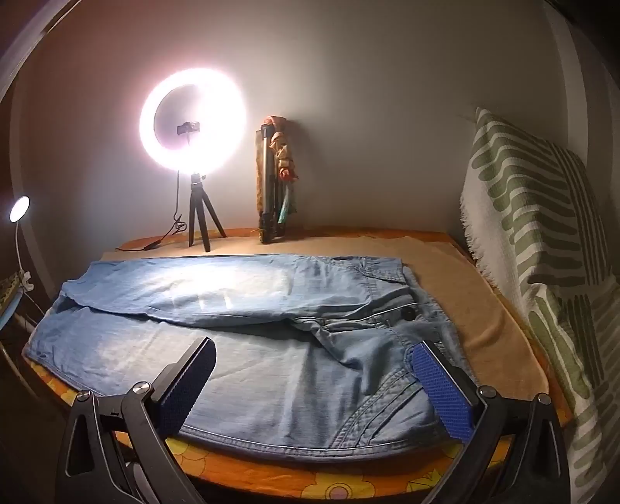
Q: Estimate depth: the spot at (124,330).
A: Approximately 0.329 metres.
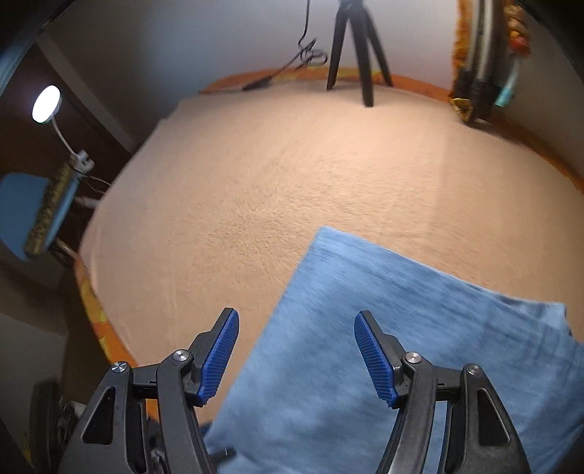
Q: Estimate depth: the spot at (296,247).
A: Approximately 0.191 metres.
